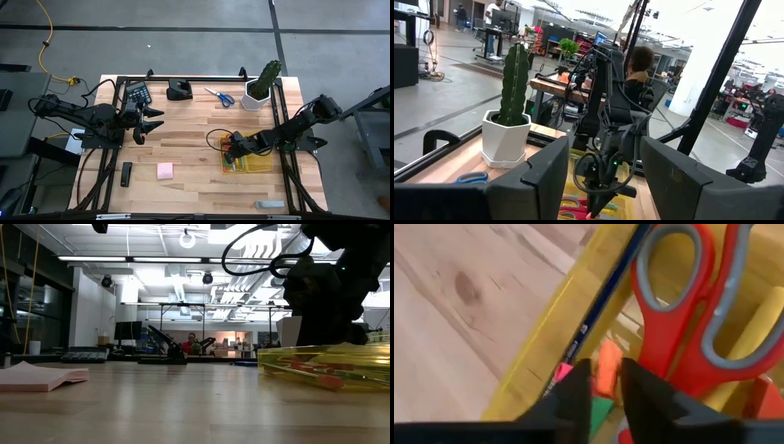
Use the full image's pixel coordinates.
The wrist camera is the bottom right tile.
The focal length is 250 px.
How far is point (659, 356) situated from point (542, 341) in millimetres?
79

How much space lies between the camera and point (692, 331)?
0.372 feet

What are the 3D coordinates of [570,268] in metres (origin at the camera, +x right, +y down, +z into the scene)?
(-0.011, -0.040, 0.151)

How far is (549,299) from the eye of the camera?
156 mm

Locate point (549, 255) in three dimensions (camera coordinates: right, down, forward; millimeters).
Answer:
(-25, -49, 156)

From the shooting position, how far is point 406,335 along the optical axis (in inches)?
8.24

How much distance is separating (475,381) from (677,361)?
0.454ft

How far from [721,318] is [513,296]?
0.411 feet

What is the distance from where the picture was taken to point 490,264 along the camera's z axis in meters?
0.175

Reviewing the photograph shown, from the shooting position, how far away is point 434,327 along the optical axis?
19.6 cm

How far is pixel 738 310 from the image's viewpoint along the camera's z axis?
0.380 feet

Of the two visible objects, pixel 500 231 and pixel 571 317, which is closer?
pixel 571 317

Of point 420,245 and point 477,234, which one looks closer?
point 477,234

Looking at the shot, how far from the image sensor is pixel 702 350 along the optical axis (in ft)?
0.309

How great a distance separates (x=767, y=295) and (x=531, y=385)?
133mm

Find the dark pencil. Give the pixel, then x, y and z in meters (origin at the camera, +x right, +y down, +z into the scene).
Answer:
(605, 286), at (0.009, -0.027, 0.140)

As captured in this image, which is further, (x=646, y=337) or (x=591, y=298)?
(x=591, y=298)

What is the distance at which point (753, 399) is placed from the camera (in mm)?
100
